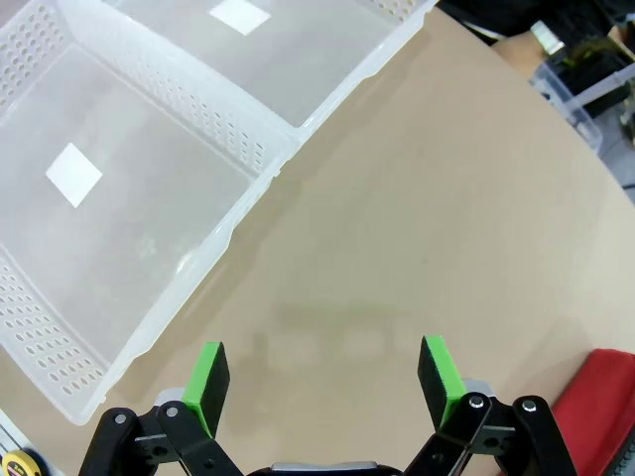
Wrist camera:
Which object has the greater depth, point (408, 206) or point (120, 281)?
Point (408, 206).
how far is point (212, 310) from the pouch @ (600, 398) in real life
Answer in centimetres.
Roughly 35.3 cm.
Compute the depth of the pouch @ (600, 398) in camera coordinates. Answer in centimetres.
Roughly 23.9 cm.
